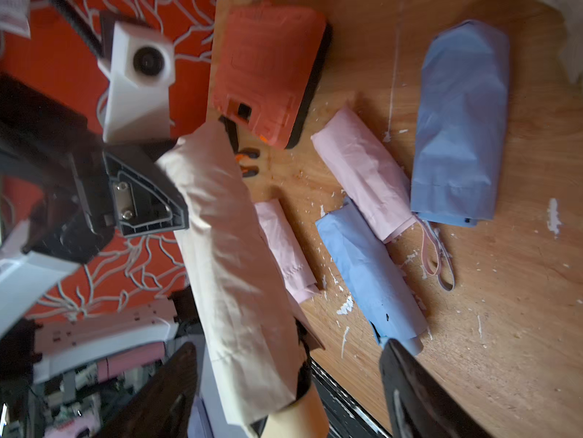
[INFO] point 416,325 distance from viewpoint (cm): 26
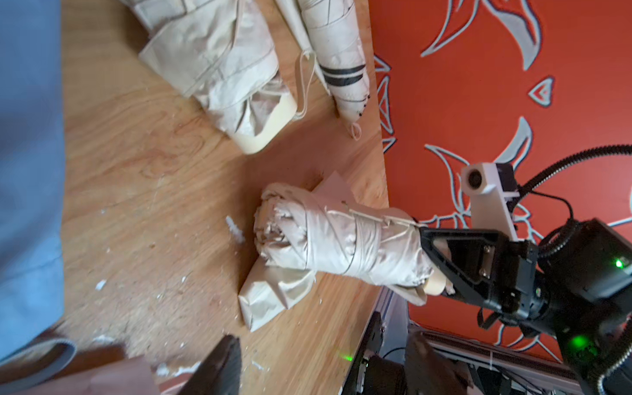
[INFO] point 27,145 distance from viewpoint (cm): 9
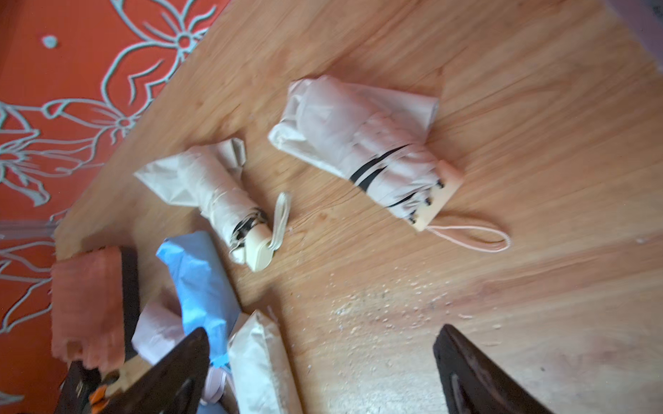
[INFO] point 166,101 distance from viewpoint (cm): 42
